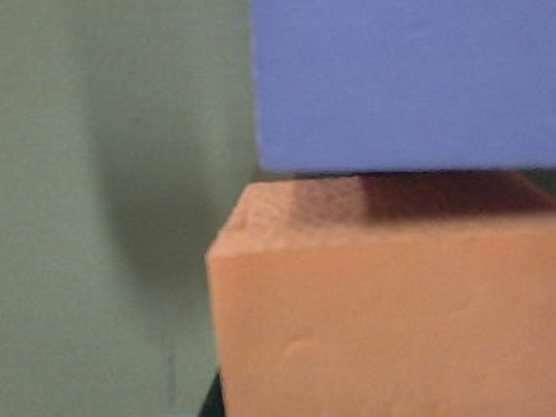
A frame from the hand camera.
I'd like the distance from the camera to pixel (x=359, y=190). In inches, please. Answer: The depth of pixel (x=359, y=190) is 5.6 in.
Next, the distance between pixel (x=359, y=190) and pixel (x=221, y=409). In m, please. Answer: The 3D distance between pixel (x=359, y=190) and pixel (x=221, y=409) comes to 0.049 m.
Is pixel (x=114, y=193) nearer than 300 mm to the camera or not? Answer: Yep
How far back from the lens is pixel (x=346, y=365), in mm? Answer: The camera is separated from pixel (x=346, y=365) by 111 mm.
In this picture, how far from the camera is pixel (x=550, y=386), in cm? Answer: The camera sees pixel (x=550, y=386) at a depth of 10.8 cm.
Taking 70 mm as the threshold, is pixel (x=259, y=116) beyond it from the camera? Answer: Yep
